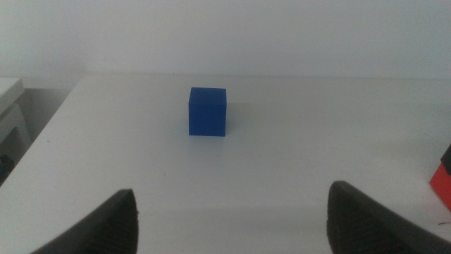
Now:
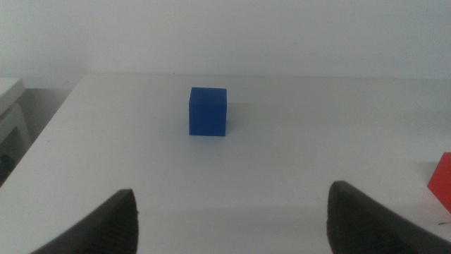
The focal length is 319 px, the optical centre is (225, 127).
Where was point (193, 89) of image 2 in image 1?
[193, 89]
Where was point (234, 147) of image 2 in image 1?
[234, 147]
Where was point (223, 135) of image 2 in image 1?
[223, 135]
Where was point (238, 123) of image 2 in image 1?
[238, 123]
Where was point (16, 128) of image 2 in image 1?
[16, 128]
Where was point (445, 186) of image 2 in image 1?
[446, 186]
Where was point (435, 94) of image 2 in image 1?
[435, 94]
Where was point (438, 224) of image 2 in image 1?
[438, 223]
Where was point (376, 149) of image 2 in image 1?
[376, 149]
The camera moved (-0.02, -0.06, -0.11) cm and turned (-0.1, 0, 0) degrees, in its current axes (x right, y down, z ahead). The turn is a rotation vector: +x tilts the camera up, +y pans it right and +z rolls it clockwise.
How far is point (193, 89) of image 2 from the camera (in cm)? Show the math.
Same point in image 1: (193, 89)
Lens distortion: small
Without the rotation = (193, 89) rotated by (0.1, 0, 0) degrees = (193, 88)
Parallax in y = 88 − 89 = -1 px, too small to triangulate
Depth by eye ≈ 45.4 cm
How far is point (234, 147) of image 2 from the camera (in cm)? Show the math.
Same point in image 1: (234, 147)
Lens distortion: small
Without the rotation = (234, 147) rotated by (0.1, 0, 0) degrees = (234, 146)
Parallax in y = 146 − 147 = -1 px, too small to triangulate
Depth by eye ≈ 42.4 cm
